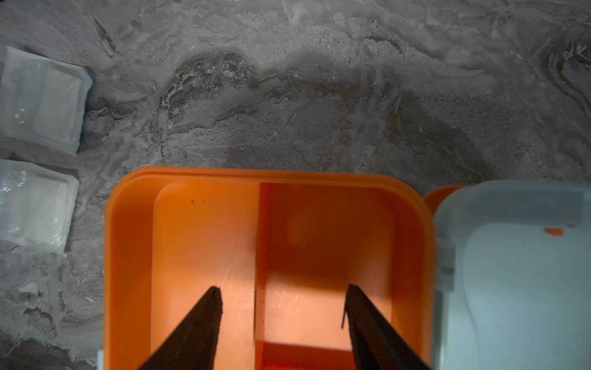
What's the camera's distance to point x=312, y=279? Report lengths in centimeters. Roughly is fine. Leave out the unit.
12

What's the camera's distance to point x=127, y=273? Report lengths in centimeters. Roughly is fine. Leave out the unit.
12

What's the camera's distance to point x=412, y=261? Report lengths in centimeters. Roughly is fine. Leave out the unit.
10

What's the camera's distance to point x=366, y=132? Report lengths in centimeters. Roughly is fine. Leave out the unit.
22

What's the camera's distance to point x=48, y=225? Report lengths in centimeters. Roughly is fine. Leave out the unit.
25

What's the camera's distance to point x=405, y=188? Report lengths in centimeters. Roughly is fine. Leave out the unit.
9

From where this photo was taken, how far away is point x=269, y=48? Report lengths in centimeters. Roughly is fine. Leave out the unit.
23

